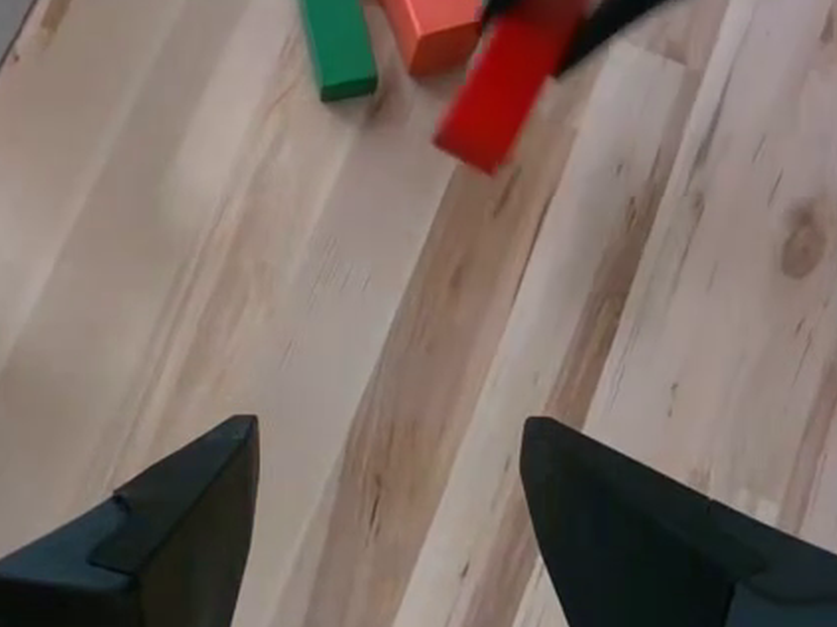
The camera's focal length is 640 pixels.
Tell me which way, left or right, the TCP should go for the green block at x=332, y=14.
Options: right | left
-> left
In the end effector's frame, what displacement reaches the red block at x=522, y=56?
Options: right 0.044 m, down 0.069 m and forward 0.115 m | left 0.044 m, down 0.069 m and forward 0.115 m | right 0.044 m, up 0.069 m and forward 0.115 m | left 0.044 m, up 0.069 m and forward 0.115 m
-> right 0.044 m, up 0.069 m and forward 0.115 m
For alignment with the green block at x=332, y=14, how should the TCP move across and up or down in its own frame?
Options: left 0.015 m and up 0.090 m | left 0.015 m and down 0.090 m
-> left 0.015 m and up 0.090 m
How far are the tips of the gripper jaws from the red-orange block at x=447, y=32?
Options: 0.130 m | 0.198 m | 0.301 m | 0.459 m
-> 0.198 m
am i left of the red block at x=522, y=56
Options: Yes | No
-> Yes
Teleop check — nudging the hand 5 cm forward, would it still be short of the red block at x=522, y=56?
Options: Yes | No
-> Yes
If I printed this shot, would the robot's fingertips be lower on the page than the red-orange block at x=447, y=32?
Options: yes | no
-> yes
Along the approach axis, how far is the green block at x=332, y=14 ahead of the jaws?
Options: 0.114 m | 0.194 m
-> 0.194 m
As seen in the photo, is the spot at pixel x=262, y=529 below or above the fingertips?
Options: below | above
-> below
